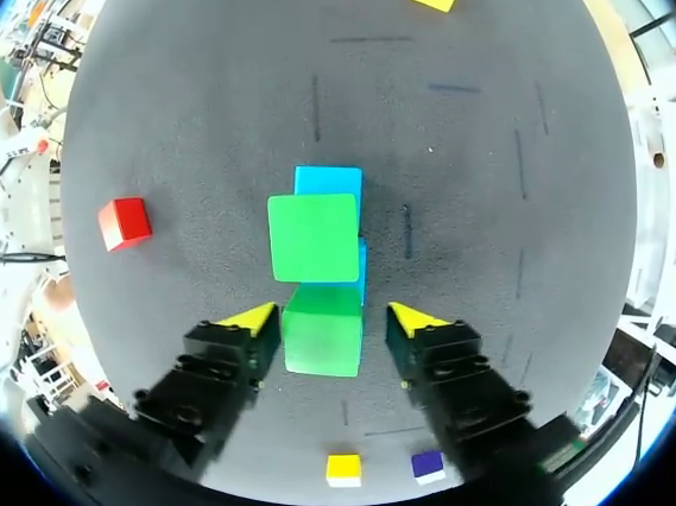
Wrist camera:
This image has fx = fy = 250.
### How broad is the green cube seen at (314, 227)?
2.9cm

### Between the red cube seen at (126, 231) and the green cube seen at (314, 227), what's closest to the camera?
the green cube

